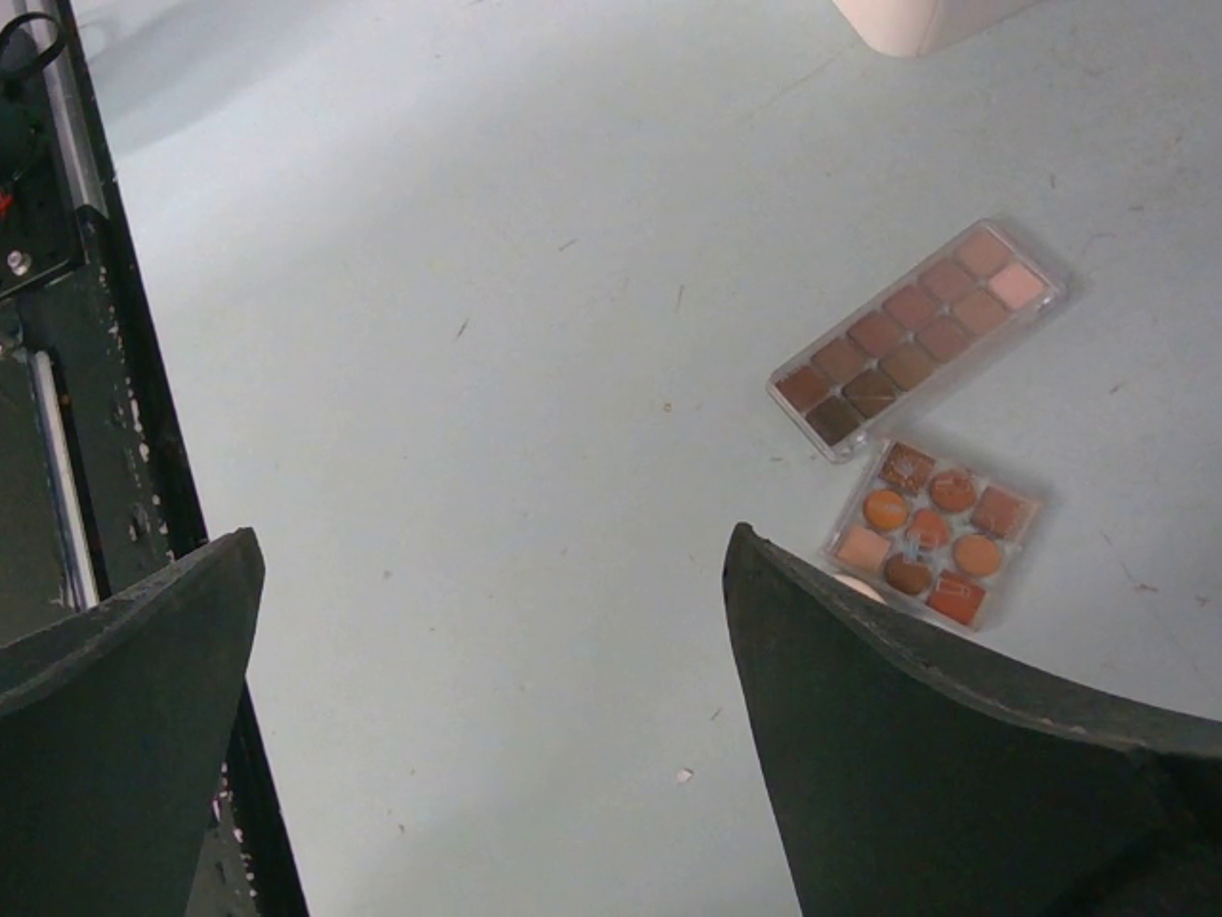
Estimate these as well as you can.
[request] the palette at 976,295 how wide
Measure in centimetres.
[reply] approx. 5.3 cm
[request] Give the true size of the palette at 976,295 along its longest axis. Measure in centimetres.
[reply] approx. 13.4 cm
